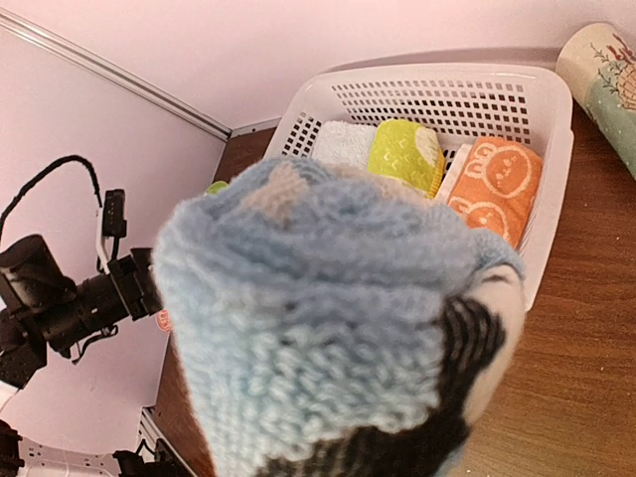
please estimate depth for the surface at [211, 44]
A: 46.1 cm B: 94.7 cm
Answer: A: 46.1 cm
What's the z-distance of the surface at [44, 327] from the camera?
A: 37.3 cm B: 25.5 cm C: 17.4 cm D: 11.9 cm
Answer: B: 25.5 cm
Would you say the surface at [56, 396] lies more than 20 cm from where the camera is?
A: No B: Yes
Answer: B: Yes
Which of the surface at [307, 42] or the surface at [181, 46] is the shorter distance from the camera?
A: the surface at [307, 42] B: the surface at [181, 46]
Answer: A: the surface at [307, 42]
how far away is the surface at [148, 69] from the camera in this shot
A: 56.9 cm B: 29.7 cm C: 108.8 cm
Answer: A: 56.9 cm
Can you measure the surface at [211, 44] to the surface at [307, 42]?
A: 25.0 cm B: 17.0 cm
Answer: B: 17.0 cm
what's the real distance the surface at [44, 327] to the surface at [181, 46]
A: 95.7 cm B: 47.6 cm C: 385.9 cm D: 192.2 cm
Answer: B: 47.6 cm
